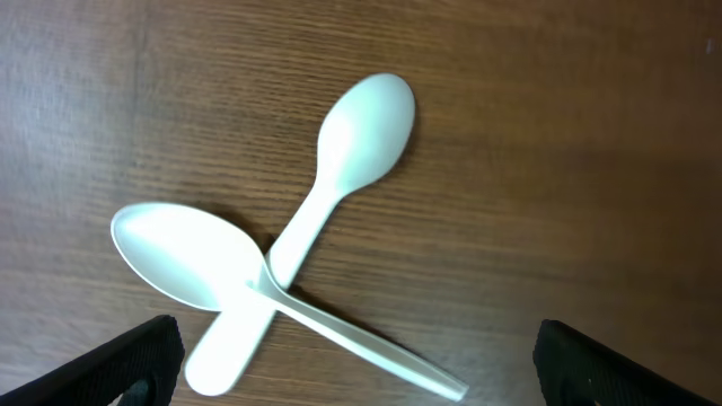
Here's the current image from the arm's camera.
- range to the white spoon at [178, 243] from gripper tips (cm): 9
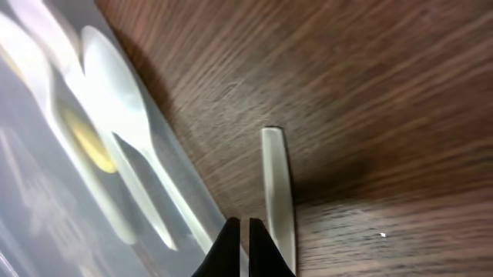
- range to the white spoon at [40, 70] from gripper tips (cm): 14
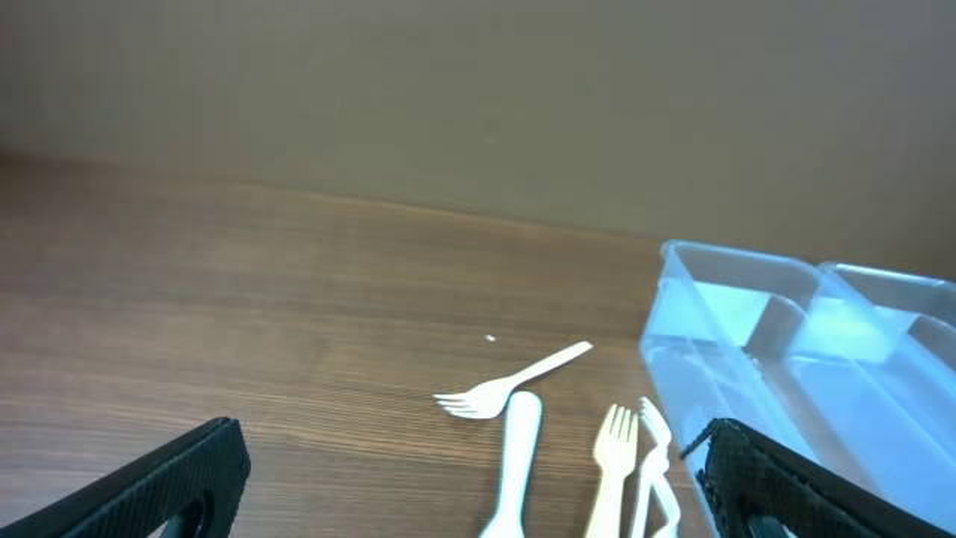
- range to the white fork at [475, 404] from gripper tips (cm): 25
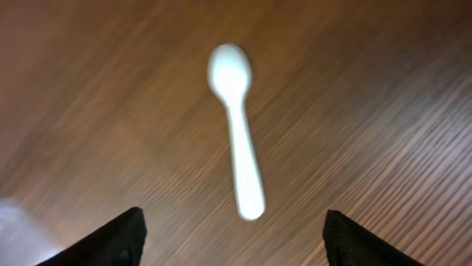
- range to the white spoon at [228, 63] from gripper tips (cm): 15
